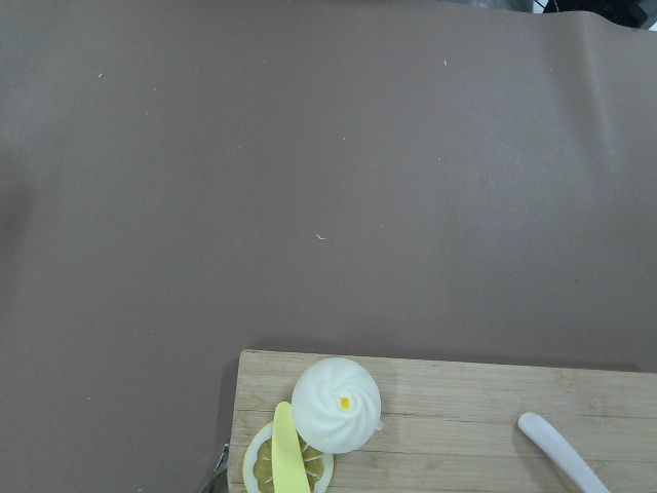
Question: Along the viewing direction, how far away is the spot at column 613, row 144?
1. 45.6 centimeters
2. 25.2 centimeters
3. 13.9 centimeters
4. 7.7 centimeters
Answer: 1

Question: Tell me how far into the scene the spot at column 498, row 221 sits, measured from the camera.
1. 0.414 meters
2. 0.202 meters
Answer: 1

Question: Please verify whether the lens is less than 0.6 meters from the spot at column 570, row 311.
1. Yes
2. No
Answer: 1

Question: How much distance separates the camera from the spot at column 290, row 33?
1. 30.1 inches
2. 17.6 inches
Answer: 2

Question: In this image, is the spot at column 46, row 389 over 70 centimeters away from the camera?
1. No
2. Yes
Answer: 1

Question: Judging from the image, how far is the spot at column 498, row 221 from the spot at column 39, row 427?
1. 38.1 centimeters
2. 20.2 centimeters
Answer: 1

